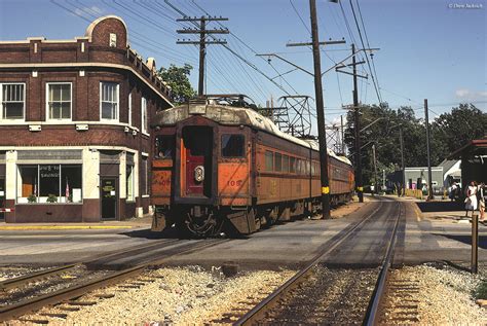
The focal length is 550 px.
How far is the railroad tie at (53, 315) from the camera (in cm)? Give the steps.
Endpoints: (40, 313), (67, 316)
Physical size ≈ 33.4 cm
Apparent size = √((67 - 40)² + (316 - 313)²) = 27 px
Distance = focal length · physical size / apparent size = 550 · 33.4 / 27 = 680.4 cm
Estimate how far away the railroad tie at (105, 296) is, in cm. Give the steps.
Endpoints: (94, 296), (114, 294)
Physical size ≈ 29.6 cm
Apparent size = √((114 - 94)² + (296 - 294)²) = 20 px
Distance = focal length · physical size / apparent size = 550 · 29.6 / 20 = 814.0 cm
